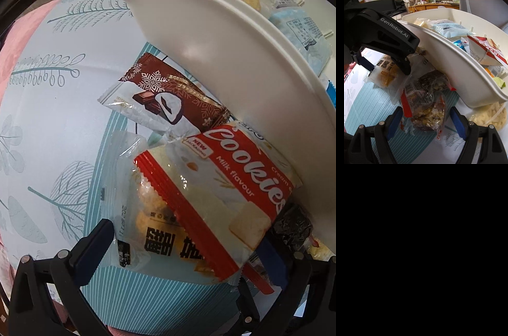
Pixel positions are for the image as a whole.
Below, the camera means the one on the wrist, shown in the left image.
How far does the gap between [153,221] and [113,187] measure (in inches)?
1.44

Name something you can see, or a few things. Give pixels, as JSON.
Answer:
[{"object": "clear cake packet", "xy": [155, 233]}]

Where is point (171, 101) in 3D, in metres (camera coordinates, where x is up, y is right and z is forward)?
(0.045, 0.002, 0.103)

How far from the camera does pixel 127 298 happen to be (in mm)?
130

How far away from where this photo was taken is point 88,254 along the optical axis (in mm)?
67

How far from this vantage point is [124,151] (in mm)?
101

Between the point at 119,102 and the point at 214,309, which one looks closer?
the point at 119,102

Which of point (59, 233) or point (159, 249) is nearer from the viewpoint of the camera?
point (159, 249)

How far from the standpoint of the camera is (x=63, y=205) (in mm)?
116

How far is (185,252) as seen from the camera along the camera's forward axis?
7.7 cm

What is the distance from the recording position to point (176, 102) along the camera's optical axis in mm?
103

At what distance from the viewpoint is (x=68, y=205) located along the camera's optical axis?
11.5cm

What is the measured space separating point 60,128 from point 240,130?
135 mm

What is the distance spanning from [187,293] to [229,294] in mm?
50

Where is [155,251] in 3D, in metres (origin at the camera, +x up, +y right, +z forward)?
(-0.047, -0.008, 0.082)

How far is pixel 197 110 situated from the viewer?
10.3 centimetres

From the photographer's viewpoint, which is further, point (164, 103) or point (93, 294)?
point (93, 294)

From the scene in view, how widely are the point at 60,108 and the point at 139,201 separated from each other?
104mm
